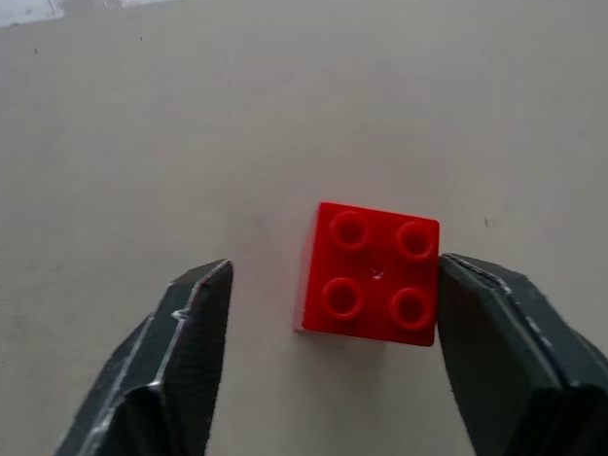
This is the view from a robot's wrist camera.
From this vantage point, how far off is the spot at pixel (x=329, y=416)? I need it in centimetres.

Approximately 10.7 centimetres.

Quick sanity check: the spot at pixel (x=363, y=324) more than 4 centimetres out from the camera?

yes

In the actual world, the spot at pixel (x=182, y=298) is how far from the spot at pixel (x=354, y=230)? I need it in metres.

I get 0.043 metres.

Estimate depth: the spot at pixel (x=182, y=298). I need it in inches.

It's roughly 3.0 inches from the lens.

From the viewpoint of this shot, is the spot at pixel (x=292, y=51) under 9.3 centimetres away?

no

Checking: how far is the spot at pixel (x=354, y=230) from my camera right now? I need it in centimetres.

I'd say 9.4 centimetres.

